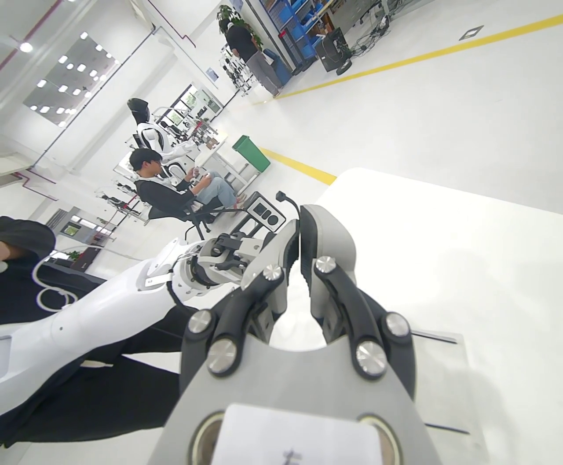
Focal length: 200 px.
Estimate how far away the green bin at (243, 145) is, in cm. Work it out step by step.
True span ≈ 49.8 cm
Edge pixels: (238, 140), (267, 166)
Span in pixels = √((267 - 238)² + (166 - 140)²) = 39 px
Depth = focal length × true span / span in pixels = 200 × 49.8 / 39 = 255.4 cm
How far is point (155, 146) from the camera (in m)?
2.208
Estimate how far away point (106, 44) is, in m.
4.356
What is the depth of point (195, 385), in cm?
5.3
